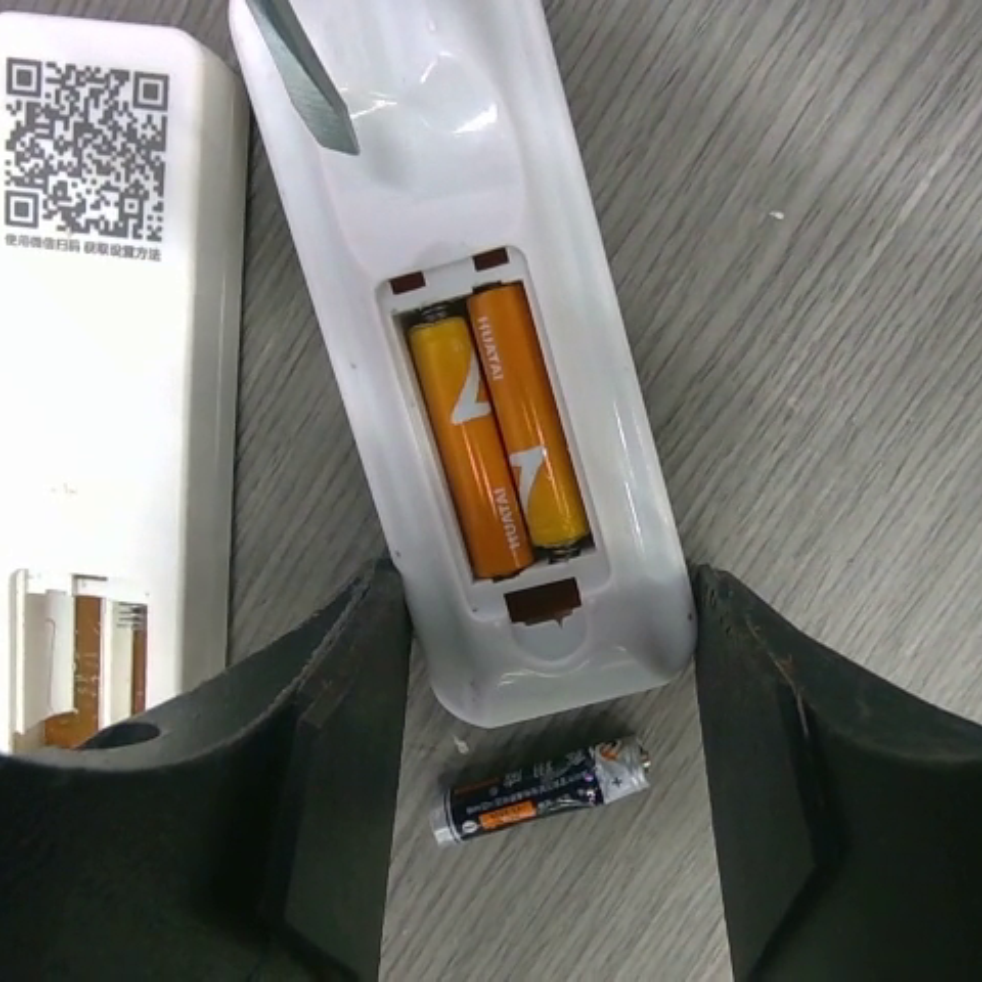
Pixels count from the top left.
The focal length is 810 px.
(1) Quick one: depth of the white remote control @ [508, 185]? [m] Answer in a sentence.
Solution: The estimated depth of the white remote control @ [508, 185] from the camera is 0.12 meters.
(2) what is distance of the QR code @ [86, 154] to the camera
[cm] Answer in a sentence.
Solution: The QR code @ [86, 154] lies at roughly 12 centimeters from the camera.
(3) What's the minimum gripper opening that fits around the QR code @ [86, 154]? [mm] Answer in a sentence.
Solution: The width across the QR code @ [86, 154] works out to 25 millimeters.
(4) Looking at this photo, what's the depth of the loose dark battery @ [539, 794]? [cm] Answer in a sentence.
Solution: The range from the camera to the loose dark battery @ [539, 794] is 15 centimeters.
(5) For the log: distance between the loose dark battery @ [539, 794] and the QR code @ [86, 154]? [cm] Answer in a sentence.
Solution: Taking depth into account, the loose dark battery @ [539, 794] and the QR code @ [86, 154] are 13 centimeters apart.
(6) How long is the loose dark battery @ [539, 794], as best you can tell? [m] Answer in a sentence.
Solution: Tip to tip, the loose dark battery @ [539, 794] measures about 0.04 meters.
